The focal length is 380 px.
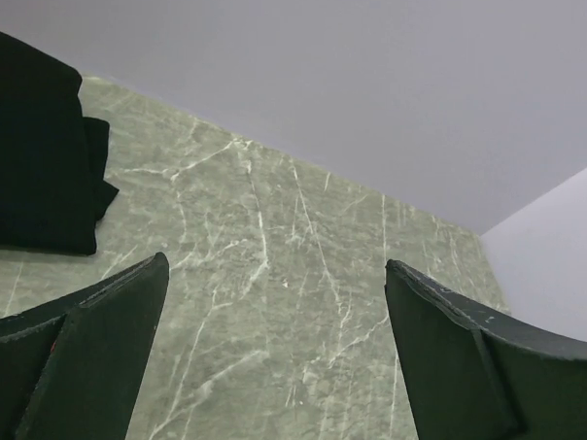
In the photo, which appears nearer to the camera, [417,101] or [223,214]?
[223,214]

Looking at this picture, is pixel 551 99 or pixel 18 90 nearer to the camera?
pixel 18 90

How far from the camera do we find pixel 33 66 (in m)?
0.419

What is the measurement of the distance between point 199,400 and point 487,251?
0.847 m

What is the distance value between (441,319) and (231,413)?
14.74 inches

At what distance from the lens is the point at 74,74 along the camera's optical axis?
1.493ft

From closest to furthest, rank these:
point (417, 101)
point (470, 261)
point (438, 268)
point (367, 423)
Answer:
point (367, 423)
point (417, 101)
point (438, 268)
point (470, 261)

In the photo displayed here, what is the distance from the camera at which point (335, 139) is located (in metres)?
0.724

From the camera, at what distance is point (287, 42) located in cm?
57.3

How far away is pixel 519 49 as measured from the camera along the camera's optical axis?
60.8cm

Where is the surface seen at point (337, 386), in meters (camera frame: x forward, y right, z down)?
(0.495, 0.058, 0.217)

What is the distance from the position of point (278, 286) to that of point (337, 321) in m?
0.105

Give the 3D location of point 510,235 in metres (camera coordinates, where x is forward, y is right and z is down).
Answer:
(0.942, 0.540, 0.039)

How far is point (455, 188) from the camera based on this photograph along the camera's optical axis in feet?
2.821

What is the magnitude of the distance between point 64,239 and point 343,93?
0.477 meters

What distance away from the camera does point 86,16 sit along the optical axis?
52.1 cm

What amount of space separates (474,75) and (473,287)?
1.458 ft

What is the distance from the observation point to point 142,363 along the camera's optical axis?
0.127 meters

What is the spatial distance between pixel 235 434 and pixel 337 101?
0.524 metres

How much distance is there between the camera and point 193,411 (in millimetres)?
385

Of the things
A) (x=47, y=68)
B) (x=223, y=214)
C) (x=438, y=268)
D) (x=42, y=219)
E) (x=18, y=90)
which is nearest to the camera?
(x=42, y=219)

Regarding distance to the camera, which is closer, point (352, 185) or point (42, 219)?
point (42, 219)

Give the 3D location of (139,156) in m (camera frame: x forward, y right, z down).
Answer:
(0.537, -0.219, -0.090)
